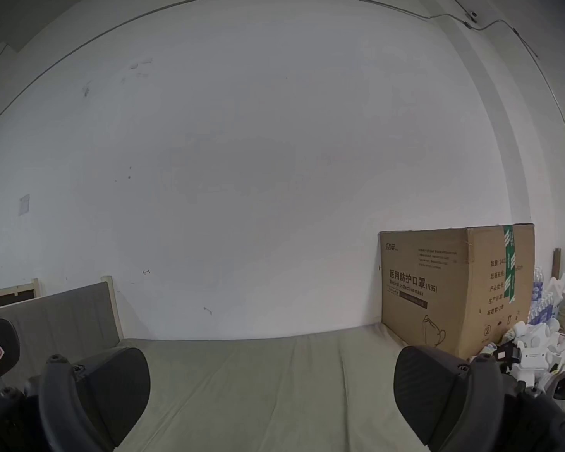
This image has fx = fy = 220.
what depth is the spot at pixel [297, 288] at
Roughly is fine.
Its depth is about 1.06 m.
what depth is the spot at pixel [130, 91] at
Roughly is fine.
Its depth is about 1.09 m.
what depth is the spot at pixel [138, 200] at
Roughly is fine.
Its depth is about 1.04 m.
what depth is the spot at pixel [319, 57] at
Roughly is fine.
Its depth is about 1.15 m.
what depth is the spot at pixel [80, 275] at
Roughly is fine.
Its depth is about 0.98 m.
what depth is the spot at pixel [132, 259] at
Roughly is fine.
Its depth is about 1.02 m.
